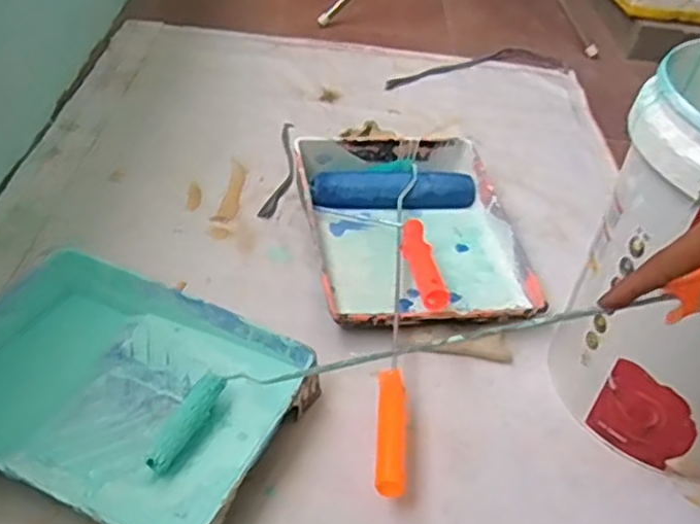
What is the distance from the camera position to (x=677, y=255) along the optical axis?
1.325ft

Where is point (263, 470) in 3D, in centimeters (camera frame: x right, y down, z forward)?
(-8.6, 20.8, 69.2)

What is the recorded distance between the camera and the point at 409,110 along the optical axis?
4.138 feet

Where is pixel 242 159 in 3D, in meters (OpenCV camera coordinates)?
(-0.167, -0.159, 1.092)

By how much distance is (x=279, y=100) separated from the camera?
4.047 ft

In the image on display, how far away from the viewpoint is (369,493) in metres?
0.677

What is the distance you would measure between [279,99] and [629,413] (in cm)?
77.5

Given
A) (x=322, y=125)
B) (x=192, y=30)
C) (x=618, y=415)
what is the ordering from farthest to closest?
1. (x=192, y=30)
2. (x=322, y=125)
3. (x=618, y=415)

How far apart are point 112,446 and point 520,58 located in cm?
113.3

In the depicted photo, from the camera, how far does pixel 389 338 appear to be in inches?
32.59

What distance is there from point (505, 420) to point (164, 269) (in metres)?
0.452

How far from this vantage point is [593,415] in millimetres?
773

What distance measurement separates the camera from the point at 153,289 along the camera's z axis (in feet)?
2.612

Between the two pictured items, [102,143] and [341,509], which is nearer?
[341,509]

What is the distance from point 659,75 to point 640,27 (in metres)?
0.928

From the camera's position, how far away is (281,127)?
45.67 inches

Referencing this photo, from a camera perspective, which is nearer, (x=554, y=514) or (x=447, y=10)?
(x=554, y=514)

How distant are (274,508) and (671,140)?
0.476m

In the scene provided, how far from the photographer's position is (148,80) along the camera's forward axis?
1237 mm

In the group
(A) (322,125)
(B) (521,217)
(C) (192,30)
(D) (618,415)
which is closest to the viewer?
(D) (618,415)

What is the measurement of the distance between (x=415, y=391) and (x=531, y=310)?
18.5 centimetres

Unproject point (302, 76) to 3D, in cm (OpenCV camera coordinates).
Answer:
(-8.9, -34.1, 131.5)
